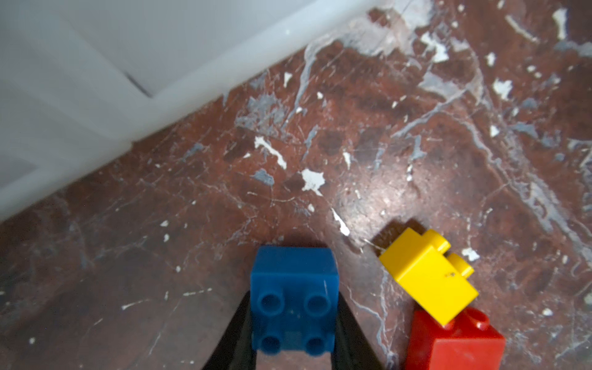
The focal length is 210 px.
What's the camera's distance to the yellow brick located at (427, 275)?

8.1 centimeters

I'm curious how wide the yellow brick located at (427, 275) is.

1.9 centimeters

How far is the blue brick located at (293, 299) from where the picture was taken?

7.4 centimeters

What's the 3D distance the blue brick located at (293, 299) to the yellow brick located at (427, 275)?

5.3 centimeters

